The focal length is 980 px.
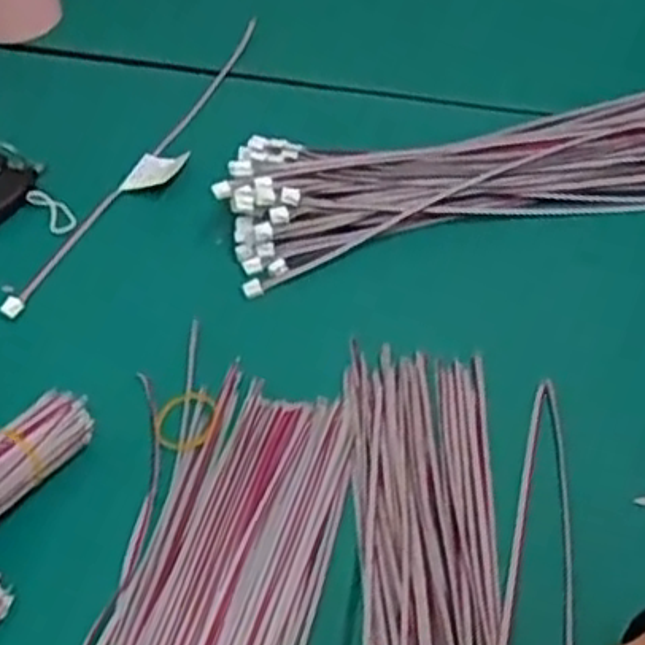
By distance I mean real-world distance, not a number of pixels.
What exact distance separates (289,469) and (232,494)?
0.03 metres

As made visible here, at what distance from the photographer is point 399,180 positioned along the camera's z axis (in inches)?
21.63

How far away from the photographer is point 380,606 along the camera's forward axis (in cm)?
40.9

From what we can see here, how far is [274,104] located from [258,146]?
4.55 inches

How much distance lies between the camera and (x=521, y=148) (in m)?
0.57

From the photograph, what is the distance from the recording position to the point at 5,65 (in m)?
0.68

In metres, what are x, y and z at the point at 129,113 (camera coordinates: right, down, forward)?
(-0.136, -0.148, 0.694)

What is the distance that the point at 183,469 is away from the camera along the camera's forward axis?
1.497ft

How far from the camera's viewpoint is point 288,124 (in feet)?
2.16

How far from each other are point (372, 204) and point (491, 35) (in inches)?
37.92

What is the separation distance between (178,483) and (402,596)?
0.378 feet

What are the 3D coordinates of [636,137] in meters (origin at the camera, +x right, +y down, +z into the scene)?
(0.187, -0.110, 0.579)

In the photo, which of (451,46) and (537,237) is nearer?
(537,237)

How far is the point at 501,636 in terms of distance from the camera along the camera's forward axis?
394mm

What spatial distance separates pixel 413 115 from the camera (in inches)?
24.99

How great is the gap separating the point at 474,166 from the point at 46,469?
0.28 meters

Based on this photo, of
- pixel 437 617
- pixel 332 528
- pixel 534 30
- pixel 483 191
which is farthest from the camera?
pixel 534 30

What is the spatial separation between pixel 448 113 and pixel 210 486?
0.999 ft

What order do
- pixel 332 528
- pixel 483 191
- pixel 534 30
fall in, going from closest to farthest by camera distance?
pixel 332 528, pixel 483 191, pixel 534 30

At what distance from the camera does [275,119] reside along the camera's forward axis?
0.66 metres

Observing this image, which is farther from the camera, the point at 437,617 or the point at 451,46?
the point at 451,46

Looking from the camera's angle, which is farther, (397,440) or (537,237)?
(537,237)

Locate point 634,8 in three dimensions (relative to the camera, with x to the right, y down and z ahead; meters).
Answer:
(0.402, -0.404, 1.244)
